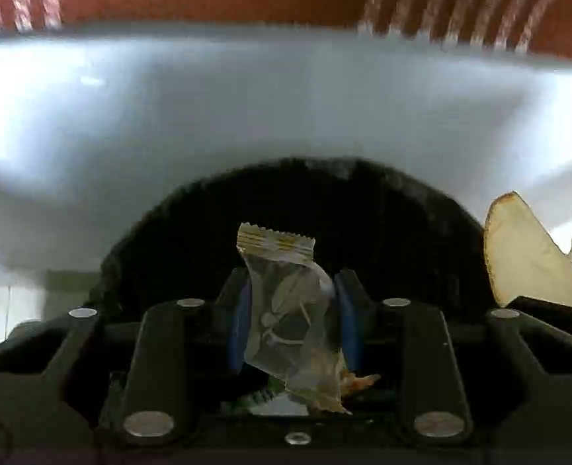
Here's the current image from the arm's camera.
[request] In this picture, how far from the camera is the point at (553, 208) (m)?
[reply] 0.542 metres
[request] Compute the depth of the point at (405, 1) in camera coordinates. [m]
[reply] 0.180 metres
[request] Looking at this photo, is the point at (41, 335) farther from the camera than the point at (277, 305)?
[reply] Nope
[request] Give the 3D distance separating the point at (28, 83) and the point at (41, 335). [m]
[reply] 0.252 metres
